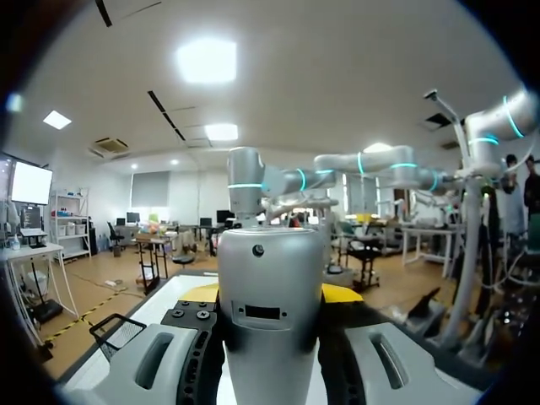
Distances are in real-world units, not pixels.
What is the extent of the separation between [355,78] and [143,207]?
19.257 feet

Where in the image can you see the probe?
(271, 330)

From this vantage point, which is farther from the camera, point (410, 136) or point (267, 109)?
point (410, 136)

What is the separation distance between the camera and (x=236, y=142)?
368.9cm

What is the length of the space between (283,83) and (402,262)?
372.5 centimetres

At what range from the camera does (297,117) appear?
8.970 ft

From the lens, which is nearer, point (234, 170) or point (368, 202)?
point (234, 170)

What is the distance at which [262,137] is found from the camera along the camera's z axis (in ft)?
11.646

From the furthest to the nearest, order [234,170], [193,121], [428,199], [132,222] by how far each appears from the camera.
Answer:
[132,222] > [428,199] > [193,121] > [234,170]

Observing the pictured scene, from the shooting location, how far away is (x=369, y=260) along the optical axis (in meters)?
2.152

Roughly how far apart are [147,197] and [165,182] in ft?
2.490

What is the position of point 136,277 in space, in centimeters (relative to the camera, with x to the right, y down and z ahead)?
(-230.9, 114.7, 216.8)

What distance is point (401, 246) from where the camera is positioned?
368.6 centimetres

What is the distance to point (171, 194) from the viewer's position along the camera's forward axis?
4.609 meters

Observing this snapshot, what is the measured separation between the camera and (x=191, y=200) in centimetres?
474.2

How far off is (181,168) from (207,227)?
1931mm

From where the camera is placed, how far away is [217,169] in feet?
16.238

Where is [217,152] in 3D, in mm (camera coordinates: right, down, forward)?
(-1358, -1347, 3967)
